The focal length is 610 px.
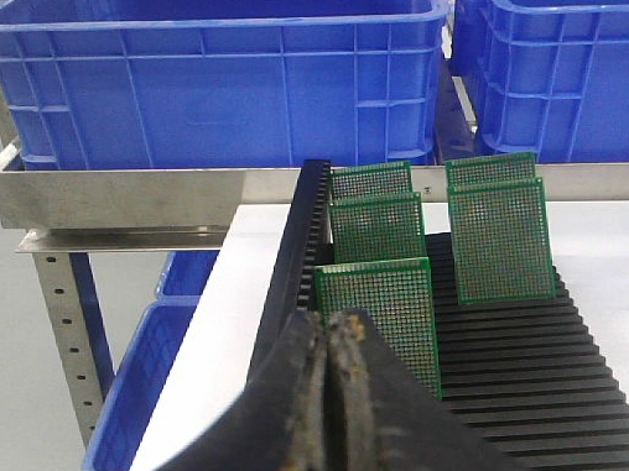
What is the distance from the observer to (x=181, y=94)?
55.6 centimetres

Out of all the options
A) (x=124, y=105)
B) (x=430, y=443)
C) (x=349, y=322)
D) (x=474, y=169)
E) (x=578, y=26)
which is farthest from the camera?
(x=124, y=105)

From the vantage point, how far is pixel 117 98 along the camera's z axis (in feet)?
1.84

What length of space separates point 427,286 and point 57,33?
1.318ft

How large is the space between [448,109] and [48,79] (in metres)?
0.41

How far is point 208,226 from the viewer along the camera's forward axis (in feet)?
2.08

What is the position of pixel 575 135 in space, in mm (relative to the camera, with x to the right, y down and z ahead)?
(241, -93, 558)

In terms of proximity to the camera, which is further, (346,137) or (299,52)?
(346,137)

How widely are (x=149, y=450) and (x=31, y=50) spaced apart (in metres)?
0.38

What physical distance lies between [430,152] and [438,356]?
0.29 meters

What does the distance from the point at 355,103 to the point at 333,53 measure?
0.05 m

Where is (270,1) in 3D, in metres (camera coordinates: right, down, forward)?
(-0.058, -0.307, 0.791)

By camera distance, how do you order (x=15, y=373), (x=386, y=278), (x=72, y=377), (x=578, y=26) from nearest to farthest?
1. (x=386, y=278)
2. (x=578, y=26)
3. (x=72, y=377)
4. (x=15, y=373)

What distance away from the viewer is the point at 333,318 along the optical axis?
4.82 inches

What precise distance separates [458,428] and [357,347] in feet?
0.10

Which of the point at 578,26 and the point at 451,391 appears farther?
the point at 578,26

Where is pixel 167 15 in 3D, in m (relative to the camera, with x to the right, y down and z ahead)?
(-0.196, -0.295, 0.811)

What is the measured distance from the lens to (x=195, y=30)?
51.5 centimetres

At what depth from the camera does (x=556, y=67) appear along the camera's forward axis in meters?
0.52

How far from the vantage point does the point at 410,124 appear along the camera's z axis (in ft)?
1.86

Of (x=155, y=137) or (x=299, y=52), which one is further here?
(x=155, y=137)

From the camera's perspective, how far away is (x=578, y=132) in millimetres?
560

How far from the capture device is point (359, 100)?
551 millimetres
